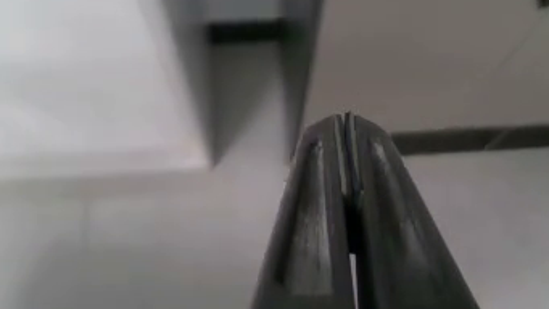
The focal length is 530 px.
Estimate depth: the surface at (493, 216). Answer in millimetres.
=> 1122 millimetres
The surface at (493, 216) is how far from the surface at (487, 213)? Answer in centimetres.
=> 1.6 centimetres
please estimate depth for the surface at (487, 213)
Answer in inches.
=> 44.2 inches
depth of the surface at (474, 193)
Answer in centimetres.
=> 112.9 centimetres
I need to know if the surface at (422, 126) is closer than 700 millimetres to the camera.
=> no
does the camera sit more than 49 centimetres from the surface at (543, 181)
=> yes
